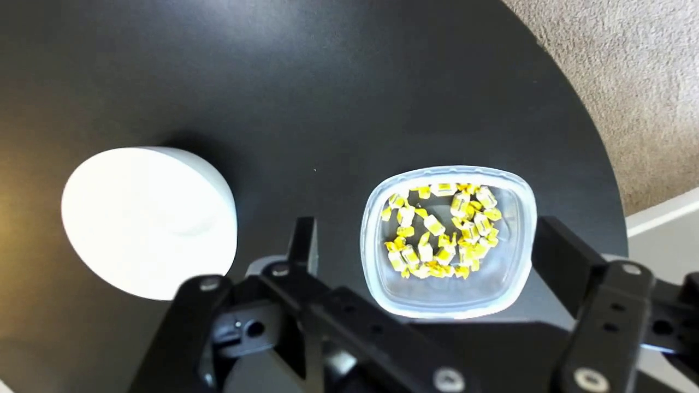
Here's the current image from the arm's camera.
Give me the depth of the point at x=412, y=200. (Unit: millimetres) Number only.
439

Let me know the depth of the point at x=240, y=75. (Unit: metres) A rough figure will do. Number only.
0.39

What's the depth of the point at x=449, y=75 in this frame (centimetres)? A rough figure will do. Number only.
39

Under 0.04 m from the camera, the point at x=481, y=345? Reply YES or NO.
NO

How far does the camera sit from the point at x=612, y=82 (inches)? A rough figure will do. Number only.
45

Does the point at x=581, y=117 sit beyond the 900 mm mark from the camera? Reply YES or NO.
NO

